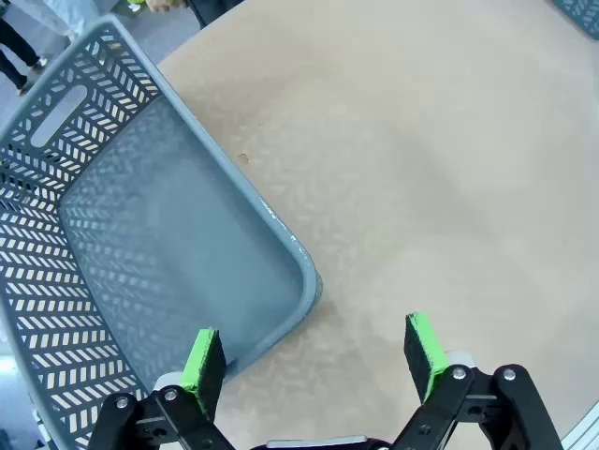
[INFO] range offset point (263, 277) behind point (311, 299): 135 mm
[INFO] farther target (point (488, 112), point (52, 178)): Point (52, 178)
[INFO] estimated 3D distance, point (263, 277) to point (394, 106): 193 mm
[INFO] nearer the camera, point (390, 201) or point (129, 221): Point (390, 201)
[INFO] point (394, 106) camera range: 289 mm
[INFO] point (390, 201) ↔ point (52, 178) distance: 362 mm
